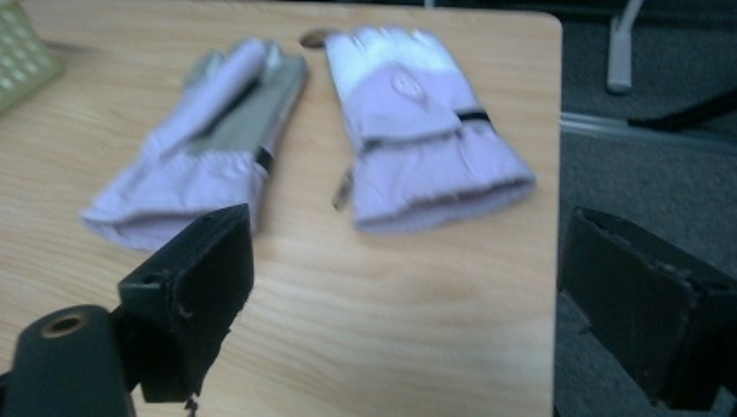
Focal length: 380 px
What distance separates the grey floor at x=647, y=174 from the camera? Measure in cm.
approximately 104.0 centimetres
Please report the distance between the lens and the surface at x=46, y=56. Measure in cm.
approximately 41.1 centimetres
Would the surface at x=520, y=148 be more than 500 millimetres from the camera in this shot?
no
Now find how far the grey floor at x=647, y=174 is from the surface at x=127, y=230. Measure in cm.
approximately 122.8 centimetres
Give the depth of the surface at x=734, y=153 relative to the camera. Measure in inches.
approximately 41.6 inches
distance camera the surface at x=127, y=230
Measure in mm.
approximately 251 millimetres
